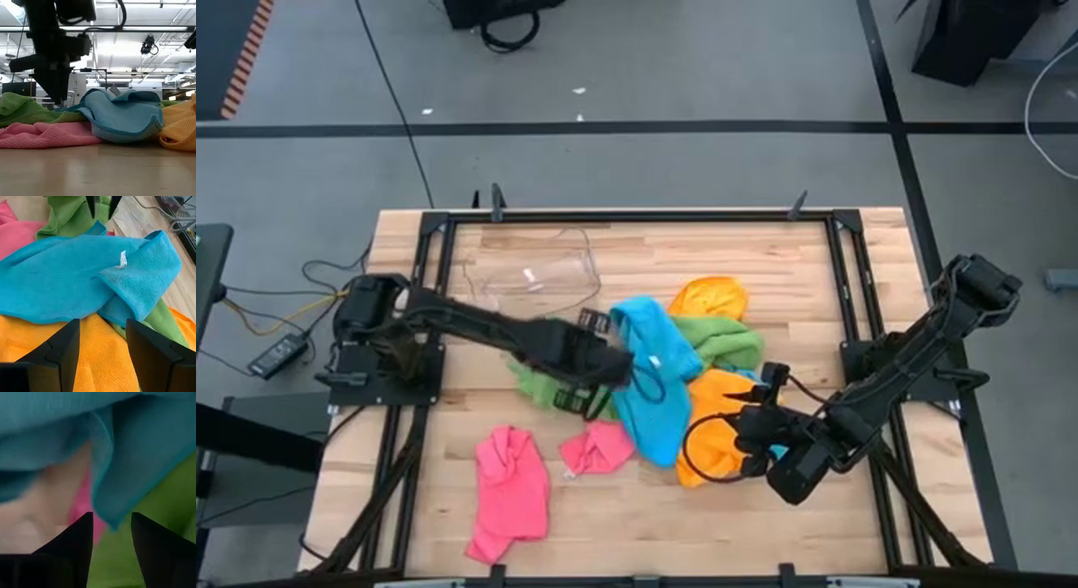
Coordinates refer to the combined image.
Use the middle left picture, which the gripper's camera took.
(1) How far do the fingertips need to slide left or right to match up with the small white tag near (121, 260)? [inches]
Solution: 1.2 inches to the right.
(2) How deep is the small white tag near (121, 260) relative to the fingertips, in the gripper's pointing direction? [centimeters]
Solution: 12.5 centimeters.
